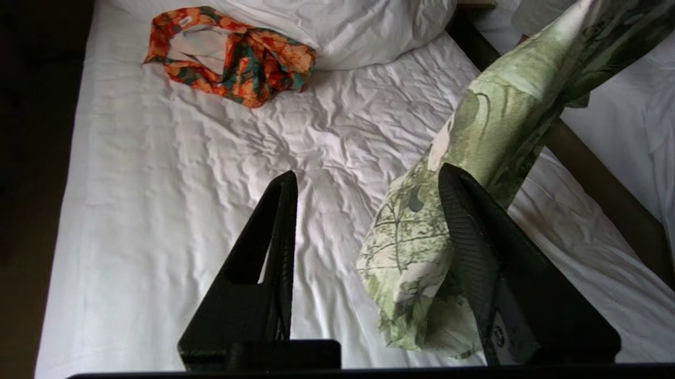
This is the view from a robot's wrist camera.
Input: In the real world, how wide is the orange patterned garment? I need it in centimetres. A rough figure will do. Reply in plain English.
Output: The orange patterned garment: about 19 centimetres.
